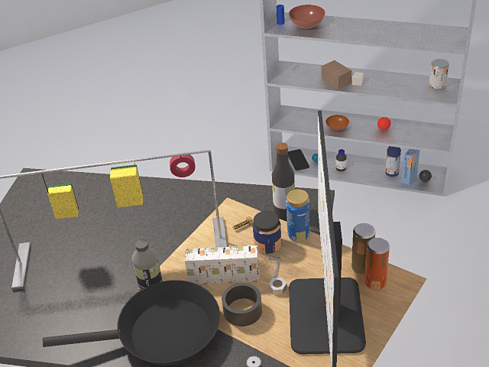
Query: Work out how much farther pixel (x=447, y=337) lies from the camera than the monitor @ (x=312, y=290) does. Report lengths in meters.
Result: 0.95
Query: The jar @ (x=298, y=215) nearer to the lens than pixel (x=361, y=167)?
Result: Yep.
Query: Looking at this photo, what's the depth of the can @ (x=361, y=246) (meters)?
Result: 1.70
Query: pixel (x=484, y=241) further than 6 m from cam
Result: Nope.
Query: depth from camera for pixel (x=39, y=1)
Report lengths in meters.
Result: 4.53
